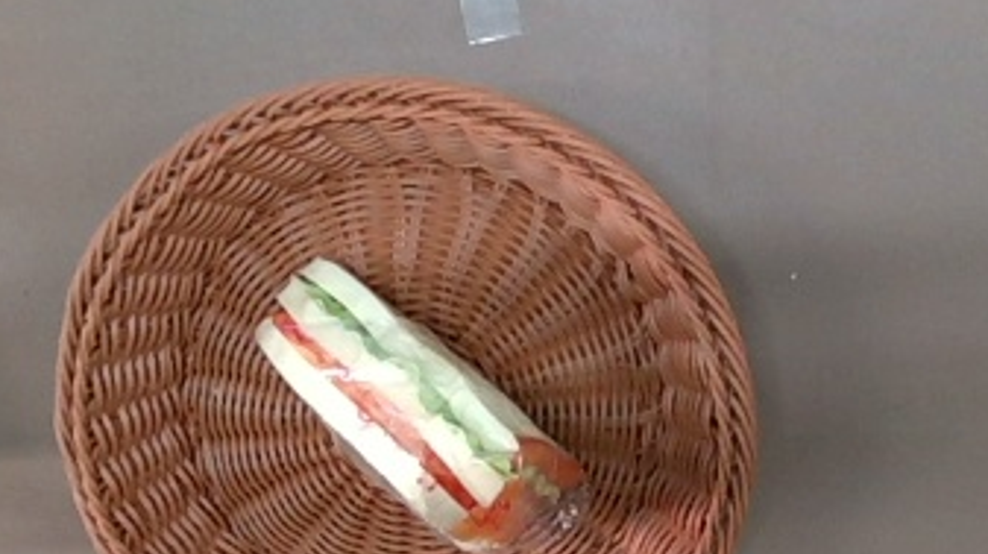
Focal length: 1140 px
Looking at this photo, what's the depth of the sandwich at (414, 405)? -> Roughly 42.9 cm.
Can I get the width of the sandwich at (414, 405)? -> Roughly 5.5 cm.
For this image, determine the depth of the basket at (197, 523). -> Roughly 53.0 cm.
